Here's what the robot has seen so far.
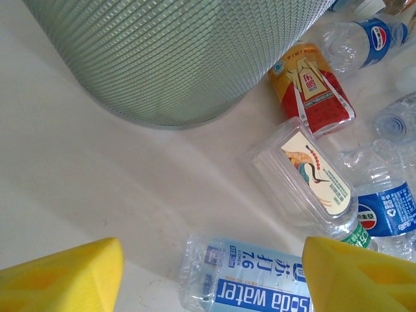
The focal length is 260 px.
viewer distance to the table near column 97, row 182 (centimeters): 23.4
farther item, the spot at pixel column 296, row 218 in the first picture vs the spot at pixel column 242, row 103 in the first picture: spot at pixel column 242, row 103 in the first picture
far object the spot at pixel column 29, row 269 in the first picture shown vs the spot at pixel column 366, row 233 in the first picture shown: spot at pixel column 366, row 233 in the first picture shown
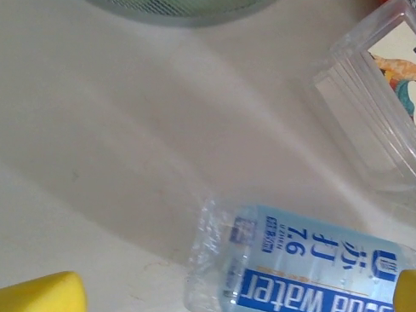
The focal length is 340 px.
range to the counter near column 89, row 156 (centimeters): 19.7
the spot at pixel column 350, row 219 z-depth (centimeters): 20.4
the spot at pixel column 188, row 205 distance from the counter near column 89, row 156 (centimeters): 6.3
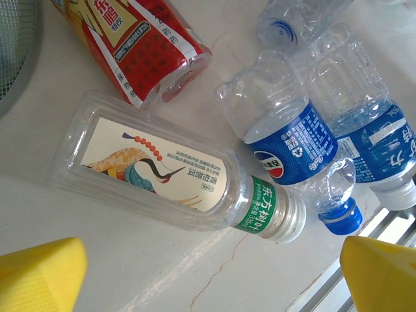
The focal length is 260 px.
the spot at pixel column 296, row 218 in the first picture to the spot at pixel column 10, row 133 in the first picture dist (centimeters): 27.1
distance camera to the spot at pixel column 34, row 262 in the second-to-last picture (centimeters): 19.0
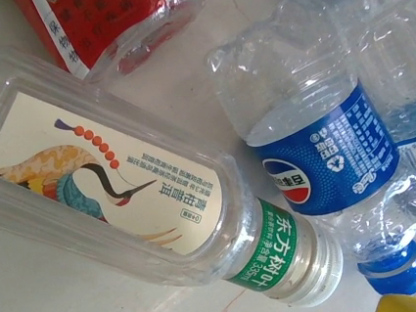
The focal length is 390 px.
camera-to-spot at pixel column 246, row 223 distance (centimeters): 14.6
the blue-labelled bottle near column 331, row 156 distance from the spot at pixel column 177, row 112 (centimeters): 7.7
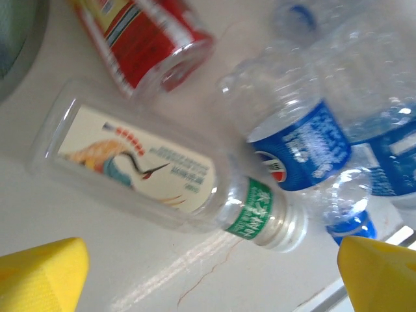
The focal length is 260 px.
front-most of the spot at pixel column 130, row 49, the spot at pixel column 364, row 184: spot at pixel column 130, row 49
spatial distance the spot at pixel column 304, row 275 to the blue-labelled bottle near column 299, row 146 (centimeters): 12.4
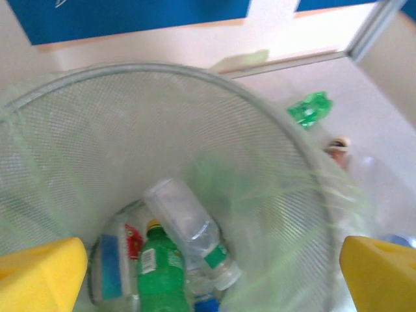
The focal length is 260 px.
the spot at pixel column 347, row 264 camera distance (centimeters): 8.9
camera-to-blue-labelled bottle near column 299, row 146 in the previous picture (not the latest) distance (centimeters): 15.3
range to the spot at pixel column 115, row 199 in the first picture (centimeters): 23.4
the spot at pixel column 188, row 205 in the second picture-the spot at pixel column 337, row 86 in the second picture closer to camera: spot at pixel column 337, row 86 in the second picture
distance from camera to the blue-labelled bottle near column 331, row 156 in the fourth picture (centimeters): 16.4
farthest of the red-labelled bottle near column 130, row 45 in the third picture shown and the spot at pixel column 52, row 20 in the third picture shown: spot at pixel column 52, row 20 in the third picture shown
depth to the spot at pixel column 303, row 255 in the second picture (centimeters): 14.5
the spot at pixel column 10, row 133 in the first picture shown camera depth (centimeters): 22.7
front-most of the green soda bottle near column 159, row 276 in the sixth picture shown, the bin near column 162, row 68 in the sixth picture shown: bin
